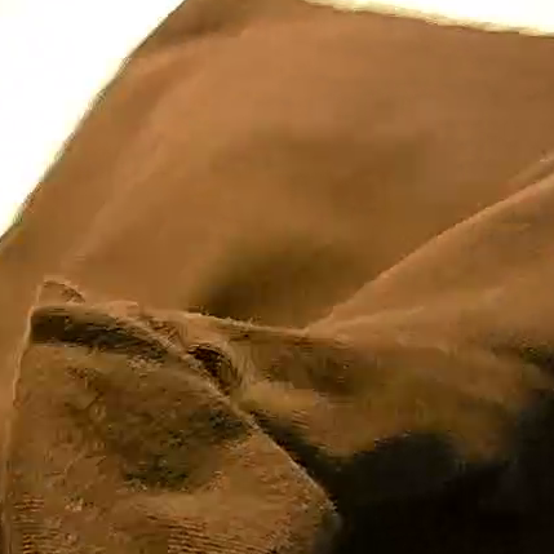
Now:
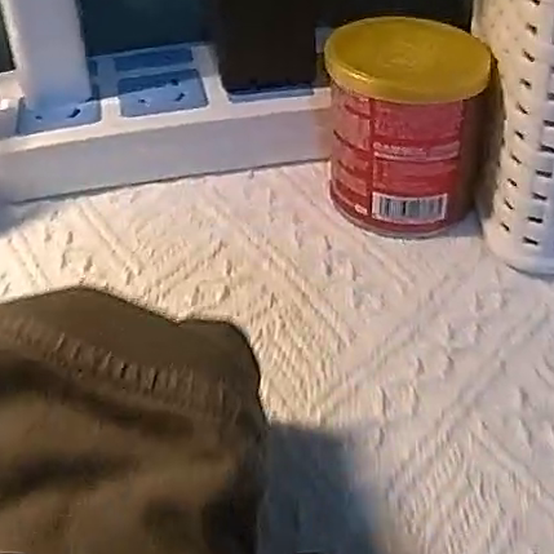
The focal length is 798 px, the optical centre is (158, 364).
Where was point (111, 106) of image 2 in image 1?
out of view
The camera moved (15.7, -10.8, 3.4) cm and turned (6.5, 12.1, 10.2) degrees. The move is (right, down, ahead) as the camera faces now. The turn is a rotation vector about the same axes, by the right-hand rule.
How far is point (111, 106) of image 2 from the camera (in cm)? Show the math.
In image 1: out of view, so can't triangulate
Depth ~ 29.9 cm
